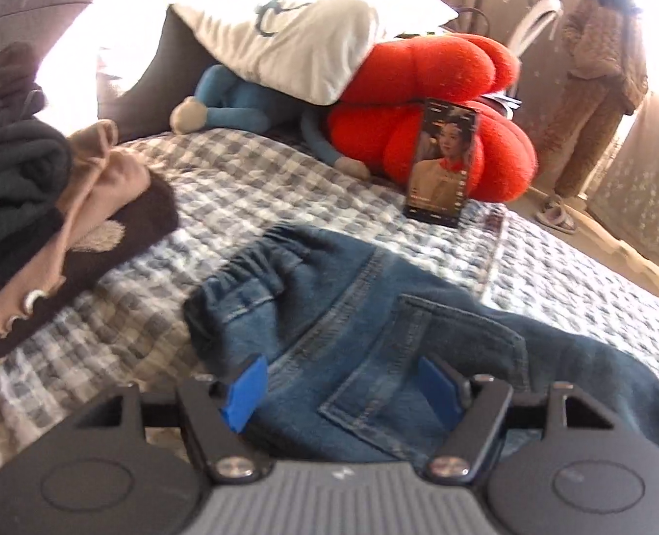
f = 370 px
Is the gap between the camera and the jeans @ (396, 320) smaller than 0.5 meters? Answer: Yes
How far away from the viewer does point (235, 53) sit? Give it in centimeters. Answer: ~48.6 centimeters
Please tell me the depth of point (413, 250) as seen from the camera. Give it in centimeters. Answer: ~39.0 centimeters
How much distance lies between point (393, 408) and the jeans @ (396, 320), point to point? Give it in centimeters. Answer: ~6.2 centimeters
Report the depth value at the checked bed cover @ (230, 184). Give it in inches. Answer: ~17.2 inches
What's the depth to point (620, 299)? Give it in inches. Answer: ~15.5 inches
